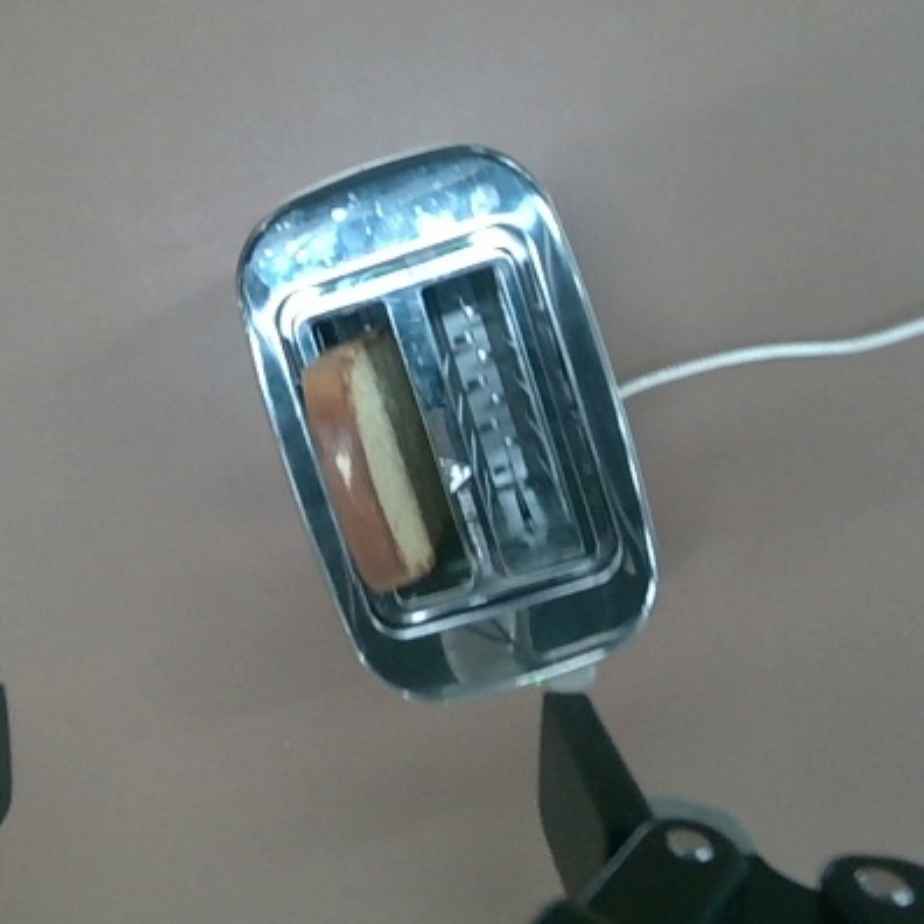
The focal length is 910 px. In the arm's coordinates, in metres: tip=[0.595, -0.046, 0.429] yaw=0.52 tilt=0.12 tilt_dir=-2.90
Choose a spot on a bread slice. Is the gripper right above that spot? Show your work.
Bread slice: pixel (367, 428)
Going straight down, the gripper lands at: (372, 487)
Offset right in the picture ≈ -0.003 m
Offset up in the picture ≈ 0.023 m
Picture right, in the arm's axes = (cos(yaw), sin(yaw)) = (cos(0.52), sin(0.52)) = (0.868, 0.497)
Picture up, in the arm's axes = (-sin(yaw), cos(yaw)) = (-0.497, 0.868)
Move = offset right * picture right + offset up * picture up = -0.003 * (0.868, 0.497) + 0.023 * (-0.497, 0.868) = (-0.014, 0.018) m
Target = tip + move = (0.595, -0.046) + (-0.014, 0.018) = (0.581, -0.028) m
Length of the move = sqrt((-0.014)^2 + 0.018^2) = 0.023 m
Lined up (within 0.02 m)? 0.023 >= 0.02, so no
